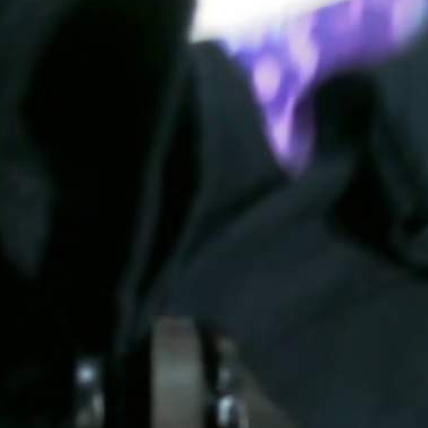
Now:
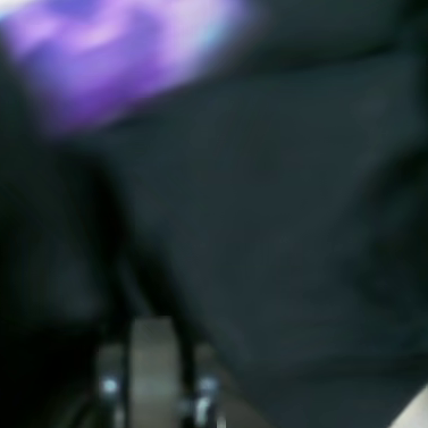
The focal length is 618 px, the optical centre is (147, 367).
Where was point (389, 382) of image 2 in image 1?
out of view
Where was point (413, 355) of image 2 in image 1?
out of view
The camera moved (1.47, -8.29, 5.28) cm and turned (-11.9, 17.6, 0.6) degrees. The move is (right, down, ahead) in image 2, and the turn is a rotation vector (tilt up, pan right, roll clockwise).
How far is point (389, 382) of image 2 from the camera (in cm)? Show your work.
In image 1: out of view, so can't triangulate
Depth by eye: about 22.2 cm
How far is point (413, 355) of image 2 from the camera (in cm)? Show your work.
In image 1: out of view, so can't triangulate
Depth by eye: about 22.7 cm
